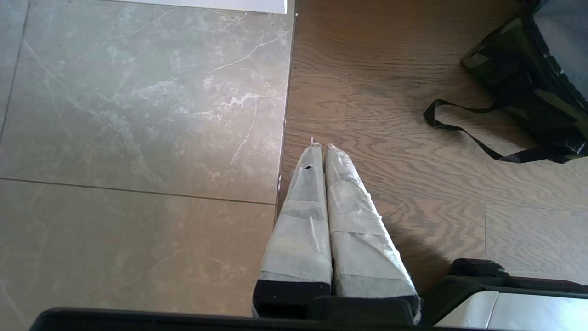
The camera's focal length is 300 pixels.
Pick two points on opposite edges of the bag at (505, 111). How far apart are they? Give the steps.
Physical span ≈ 27.3 cm
Edge pixels: (505, 23), (505, 161)
Apparent span = 161 - 23 = 138 px
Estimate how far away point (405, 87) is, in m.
0.64
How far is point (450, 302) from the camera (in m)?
0.37
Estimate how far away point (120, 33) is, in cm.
65.2
